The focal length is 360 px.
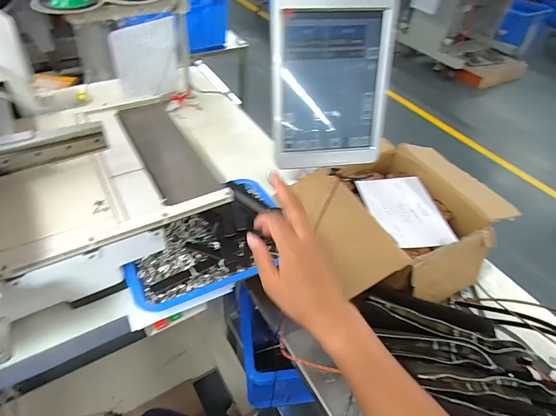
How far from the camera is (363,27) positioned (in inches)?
17.31

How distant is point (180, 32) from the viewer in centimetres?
87.1

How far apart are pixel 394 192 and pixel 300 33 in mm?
434

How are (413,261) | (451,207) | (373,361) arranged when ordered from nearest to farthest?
(373,361)
(413,261)
(451,207)

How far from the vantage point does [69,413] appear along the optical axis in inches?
38.66

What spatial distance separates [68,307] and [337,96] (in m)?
0.49

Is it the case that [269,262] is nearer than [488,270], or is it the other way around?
[269,262]

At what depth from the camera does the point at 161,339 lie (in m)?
1.11

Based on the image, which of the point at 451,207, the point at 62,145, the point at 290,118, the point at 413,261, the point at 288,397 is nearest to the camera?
the point at 290,118

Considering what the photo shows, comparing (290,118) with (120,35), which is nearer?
(290,118)

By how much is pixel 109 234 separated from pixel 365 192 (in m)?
0.51

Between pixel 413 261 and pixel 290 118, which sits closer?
pixel 290 118

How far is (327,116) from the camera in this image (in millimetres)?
476

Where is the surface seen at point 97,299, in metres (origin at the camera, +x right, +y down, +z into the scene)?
(-0.268, 0.137, 0.524)

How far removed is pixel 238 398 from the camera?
3.170ft

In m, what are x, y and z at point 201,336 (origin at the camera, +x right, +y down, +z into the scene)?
(-0.235, 0.397, 1.086)

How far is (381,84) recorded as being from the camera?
46.5 centimetres

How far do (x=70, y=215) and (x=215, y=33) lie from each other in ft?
4.28

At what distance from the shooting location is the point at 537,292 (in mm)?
2142

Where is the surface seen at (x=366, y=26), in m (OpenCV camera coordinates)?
(0.108, -0.220, 0.439)

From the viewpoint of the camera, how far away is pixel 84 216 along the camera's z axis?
19.22 inches

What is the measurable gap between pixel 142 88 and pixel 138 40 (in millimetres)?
108

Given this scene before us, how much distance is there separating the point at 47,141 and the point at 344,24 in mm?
439
